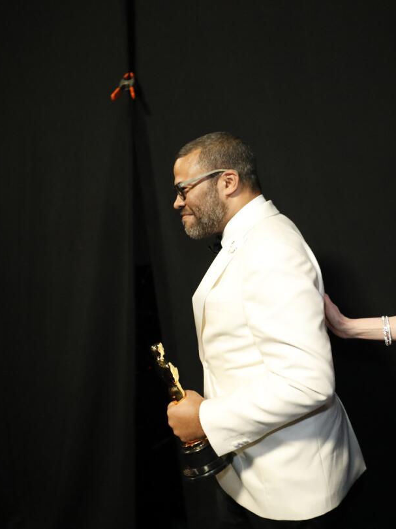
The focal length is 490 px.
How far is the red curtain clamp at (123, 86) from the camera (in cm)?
223.8
